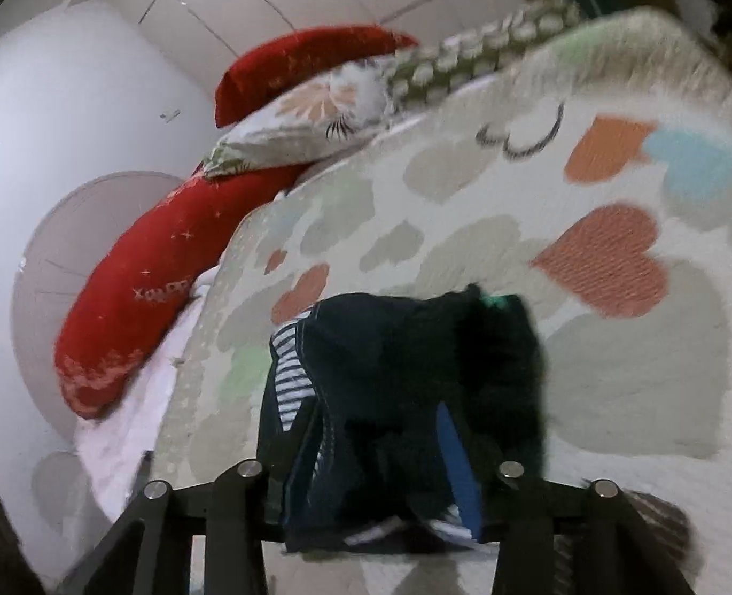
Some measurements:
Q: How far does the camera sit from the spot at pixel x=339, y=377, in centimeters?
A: ~14.8 centimeters
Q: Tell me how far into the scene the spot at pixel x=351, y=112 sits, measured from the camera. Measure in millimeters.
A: ~568 millimeters
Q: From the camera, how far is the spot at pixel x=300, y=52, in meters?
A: ~0.591 meters
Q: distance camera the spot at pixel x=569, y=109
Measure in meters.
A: ~0.255 meters
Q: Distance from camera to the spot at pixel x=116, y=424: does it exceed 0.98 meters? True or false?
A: false
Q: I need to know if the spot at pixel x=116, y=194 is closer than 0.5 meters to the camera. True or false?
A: false
